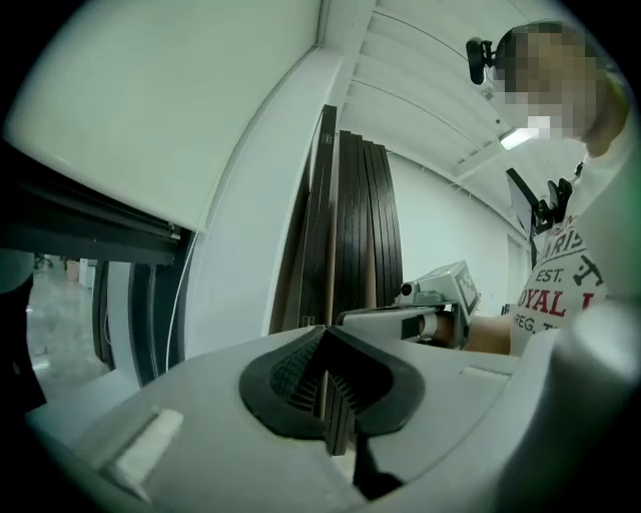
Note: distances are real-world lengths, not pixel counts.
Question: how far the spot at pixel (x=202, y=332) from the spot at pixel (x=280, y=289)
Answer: 26.7 centimetres

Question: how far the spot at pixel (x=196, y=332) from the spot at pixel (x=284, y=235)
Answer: 38.5 centimetres

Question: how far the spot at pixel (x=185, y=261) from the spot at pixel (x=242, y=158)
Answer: 34.9 centimetres

